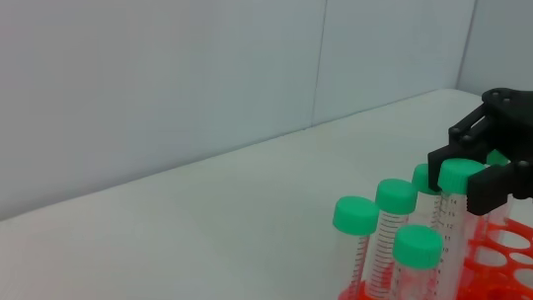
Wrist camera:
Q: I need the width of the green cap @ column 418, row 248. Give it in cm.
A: 2.0cm
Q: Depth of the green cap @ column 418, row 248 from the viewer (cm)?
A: 25.1cm
